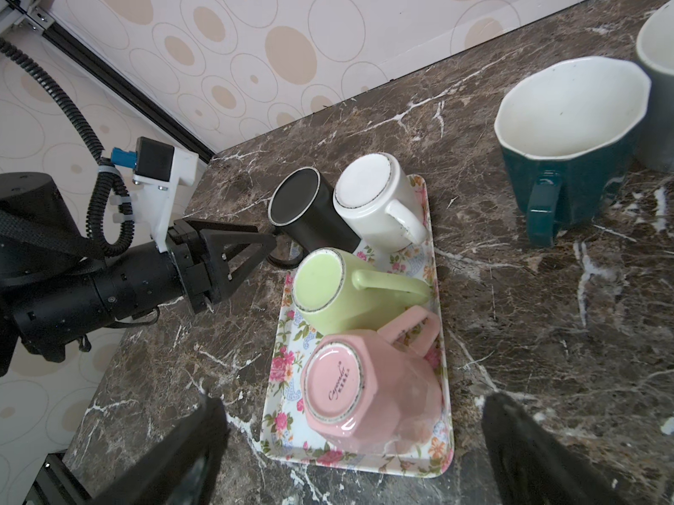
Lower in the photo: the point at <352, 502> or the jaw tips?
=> The point at <352, 502>
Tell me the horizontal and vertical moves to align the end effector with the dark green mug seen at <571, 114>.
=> 17.2cm to the right, 7.5cm up
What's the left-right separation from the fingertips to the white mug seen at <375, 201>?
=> 1.8cm to the right
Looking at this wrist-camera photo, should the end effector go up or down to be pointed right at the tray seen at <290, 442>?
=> Down
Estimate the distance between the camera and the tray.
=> 30.7cm
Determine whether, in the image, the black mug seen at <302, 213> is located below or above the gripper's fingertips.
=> Above
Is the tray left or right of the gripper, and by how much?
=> 7.2cm to the left
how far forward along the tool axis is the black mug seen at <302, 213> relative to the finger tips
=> 22.9cm
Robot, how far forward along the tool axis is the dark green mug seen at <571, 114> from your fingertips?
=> 19.0cm
